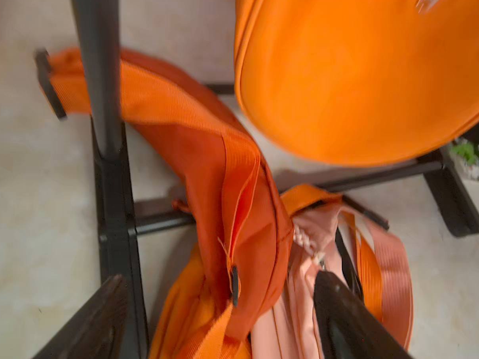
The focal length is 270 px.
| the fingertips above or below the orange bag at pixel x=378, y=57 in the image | below |
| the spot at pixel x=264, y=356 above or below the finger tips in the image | below |
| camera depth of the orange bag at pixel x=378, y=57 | 190 mm |
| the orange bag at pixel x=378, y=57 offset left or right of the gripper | 114 mm to the right |
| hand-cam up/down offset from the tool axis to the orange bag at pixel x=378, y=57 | 52 mm up |
